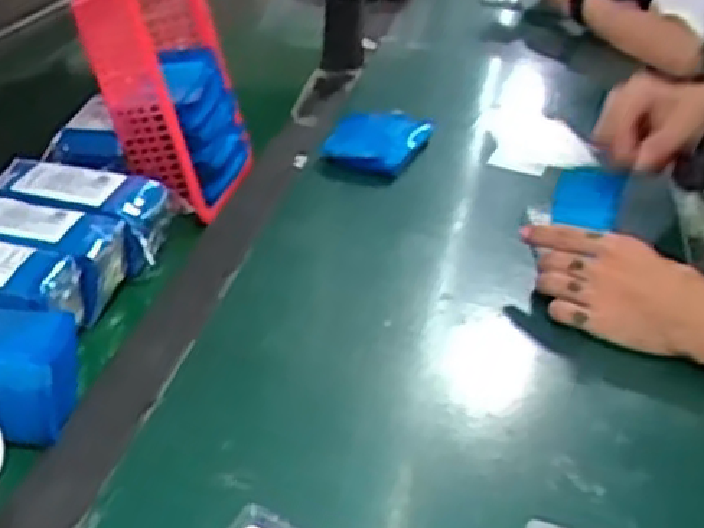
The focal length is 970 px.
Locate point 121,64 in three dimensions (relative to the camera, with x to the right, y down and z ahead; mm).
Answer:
(-180, -156, 750)

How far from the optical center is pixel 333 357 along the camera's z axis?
66.2cm

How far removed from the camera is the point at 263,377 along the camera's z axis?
2.059ft

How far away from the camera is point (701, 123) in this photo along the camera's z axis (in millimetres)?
806

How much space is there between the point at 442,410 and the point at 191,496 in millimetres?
179

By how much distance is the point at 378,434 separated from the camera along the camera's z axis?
23.09 inches

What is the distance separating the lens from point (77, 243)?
63.9 centimetres

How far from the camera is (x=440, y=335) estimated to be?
0.703 meters

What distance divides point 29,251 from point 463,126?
59.5 centimetres

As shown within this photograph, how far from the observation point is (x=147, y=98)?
759mm

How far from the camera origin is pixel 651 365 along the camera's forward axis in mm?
696

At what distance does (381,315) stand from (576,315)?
0.142 m

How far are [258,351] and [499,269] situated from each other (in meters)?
0.256

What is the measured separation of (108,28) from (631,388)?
46.2cm

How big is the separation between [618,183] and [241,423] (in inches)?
15.06

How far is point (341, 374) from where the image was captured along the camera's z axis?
64.4cm

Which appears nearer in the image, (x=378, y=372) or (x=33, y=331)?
(x=33, y=331)

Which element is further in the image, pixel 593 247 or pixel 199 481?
pixel 593 247

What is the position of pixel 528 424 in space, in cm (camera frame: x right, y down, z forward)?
(11.1, 10.2, 61.8)

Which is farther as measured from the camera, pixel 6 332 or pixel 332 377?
pixel 332 377

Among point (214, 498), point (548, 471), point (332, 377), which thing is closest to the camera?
point (214, 498)

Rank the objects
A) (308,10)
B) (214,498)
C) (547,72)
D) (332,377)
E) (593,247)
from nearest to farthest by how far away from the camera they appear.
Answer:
(214,498), (332,377), (593,247), (547,72), (308,10)

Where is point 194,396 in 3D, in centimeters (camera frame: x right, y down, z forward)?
(-9.8, 8.2, 59.8)
